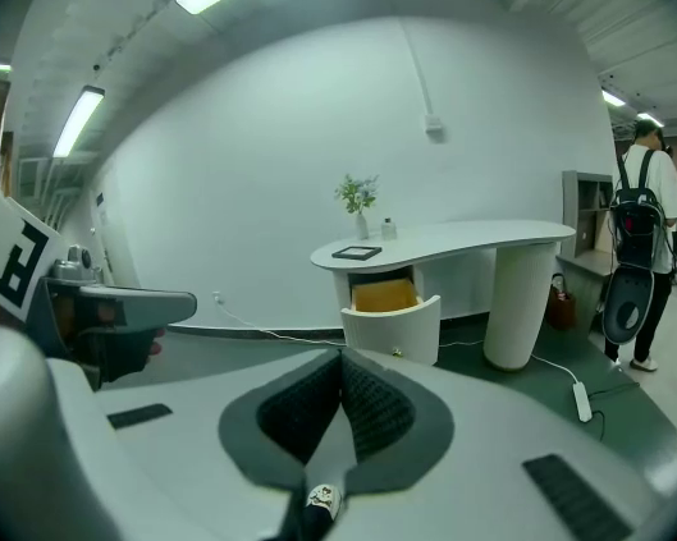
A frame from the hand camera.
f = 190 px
Find the distance between the open drawer located at <385, 301> and the camera.
=> roughly 0.764 m
How far is the point at <312, 197> from me, looking through this camera?
=> roughly 1.106 m
Using depth, how far is the open drawer located at <385, 301> from the point at <294, 101>?
=> roughly 1.248 m
Does the gap between the lens and the point at <264, 118> exceed 2 m? (yes/no)
=> no
Estimate the distance between the camera and the point at <266, 218>.
=> roughly 1.195 m
Is the point at <471, 188> farther from the camera than the point at <179, 339>, or is it the other way around?
=> the point at <179, 339>
